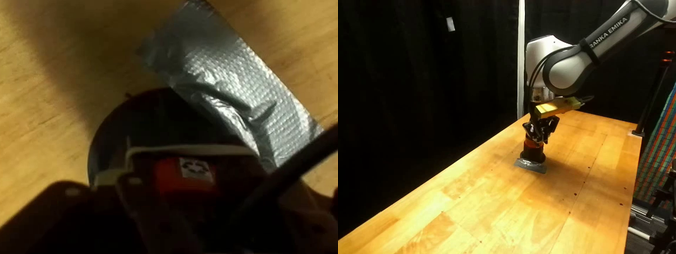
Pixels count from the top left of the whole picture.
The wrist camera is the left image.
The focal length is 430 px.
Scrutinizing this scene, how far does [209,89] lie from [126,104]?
1.98 inches

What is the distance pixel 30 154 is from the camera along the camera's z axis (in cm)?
26.8

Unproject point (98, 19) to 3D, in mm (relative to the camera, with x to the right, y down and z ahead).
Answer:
(-41, -62, 243)

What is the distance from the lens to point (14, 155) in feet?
0.878

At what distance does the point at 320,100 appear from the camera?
26.9cm

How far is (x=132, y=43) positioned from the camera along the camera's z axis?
24.9 centimetres

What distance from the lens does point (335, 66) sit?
263 mm

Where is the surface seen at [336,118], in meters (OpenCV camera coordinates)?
(0.098, -0.006, 0.274)

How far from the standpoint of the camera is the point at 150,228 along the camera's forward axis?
99 millimetres

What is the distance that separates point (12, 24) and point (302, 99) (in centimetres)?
17.7

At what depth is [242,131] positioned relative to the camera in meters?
0.270

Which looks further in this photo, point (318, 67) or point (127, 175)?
point (318, 67)

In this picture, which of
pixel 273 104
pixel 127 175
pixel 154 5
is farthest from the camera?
pixel 273 104

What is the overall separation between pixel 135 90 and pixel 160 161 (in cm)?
11.8

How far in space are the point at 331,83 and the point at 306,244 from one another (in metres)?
0.186

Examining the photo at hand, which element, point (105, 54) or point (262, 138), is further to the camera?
point (262, 138)

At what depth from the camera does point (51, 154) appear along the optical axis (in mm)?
269
